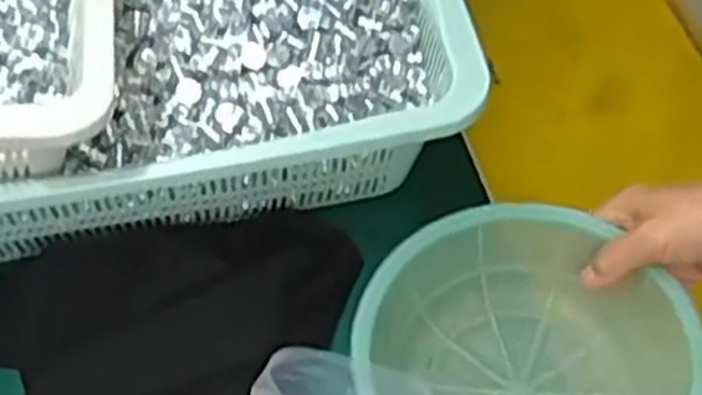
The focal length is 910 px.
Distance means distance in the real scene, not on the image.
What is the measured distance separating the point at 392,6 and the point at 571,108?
1.258m

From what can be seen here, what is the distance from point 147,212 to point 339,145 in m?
0.136

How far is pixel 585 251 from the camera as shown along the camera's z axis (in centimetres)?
57.6

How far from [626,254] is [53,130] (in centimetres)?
31.7

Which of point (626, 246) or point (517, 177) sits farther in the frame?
point (517, 177)

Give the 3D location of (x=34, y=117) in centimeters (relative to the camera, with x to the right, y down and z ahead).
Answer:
(-15.2, -3.8, 43.9)

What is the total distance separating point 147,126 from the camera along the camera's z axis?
21.80 inches

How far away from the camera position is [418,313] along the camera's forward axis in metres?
0.584

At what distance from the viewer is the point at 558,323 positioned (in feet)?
1.854

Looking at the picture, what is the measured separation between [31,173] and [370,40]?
0.726 feet

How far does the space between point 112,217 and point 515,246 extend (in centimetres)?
25.7

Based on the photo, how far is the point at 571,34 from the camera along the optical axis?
1874 mm

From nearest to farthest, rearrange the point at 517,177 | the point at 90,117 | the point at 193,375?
the point at 90,117, the point at 193,375, the point at 517,177

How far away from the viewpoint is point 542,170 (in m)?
1.864

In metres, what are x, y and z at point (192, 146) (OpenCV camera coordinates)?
(-0.091, -0.029, 0.521)

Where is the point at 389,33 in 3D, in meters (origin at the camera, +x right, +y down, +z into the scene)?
(0.025, -0.104, 0.585)

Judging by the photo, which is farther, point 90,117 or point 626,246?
point 626,246

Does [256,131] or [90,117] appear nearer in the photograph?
[90,117]

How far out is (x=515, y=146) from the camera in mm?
1837

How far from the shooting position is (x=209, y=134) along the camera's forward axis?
20.70 inches

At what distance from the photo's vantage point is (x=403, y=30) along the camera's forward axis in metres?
0.590

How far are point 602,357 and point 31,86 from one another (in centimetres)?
37.3

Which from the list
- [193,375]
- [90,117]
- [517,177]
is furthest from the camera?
[517,177]
